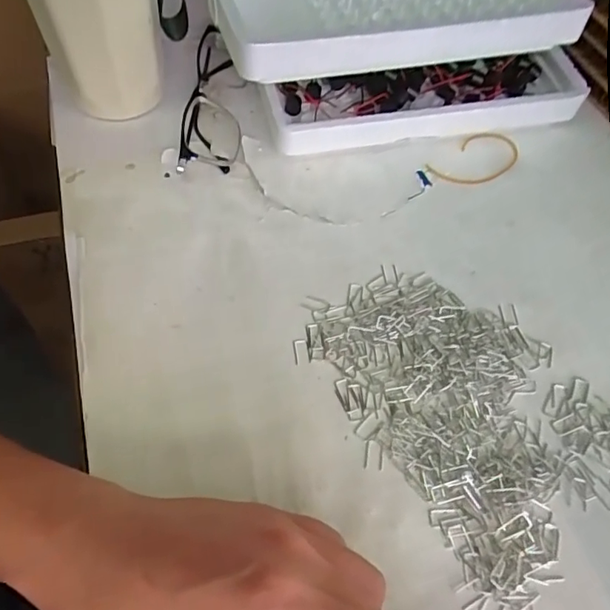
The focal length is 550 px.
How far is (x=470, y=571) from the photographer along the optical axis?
0.25 meters

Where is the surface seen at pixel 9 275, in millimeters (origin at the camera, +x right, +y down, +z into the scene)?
(-427, -42, 788)

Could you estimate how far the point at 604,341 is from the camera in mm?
325

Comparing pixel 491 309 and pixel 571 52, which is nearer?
pixel 491 309

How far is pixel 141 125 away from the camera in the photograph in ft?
1.30

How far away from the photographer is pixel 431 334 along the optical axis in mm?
316

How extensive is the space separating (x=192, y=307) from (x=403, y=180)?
0.17m

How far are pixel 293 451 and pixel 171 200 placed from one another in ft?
0.61

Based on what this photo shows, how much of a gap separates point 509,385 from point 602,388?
54mm

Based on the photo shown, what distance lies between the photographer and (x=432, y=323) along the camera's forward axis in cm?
31.9

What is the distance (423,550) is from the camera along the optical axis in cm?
25.6

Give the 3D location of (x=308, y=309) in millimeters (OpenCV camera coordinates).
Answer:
(2, 2, 321)

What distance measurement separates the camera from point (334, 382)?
0.30 meters

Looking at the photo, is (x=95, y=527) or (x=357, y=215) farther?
(x=357, y=215)

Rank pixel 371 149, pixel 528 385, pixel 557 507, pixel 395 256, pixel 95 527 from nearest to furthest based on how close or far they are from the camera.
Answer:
pixel 95 527
pixel 557 507
pixel 528 385
pixel 395 256
pixel 371 149

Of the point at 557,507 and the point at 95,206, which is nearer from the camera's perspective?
the point at 557,507

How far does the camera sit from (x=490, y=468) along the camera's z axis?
0.900 ft

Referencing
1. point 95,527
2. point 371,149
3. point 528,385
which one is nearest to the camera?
point 95,527

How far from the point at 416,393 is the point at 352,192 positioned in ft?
0.49

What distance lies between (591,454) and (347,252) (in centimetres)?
17.6

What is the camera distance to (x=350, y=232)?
0.36 m

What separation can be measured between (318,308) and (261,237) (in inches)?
2.57

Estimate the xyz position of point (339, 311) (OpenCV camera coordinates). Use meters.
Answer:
(0.020, 0.004, 0.323)
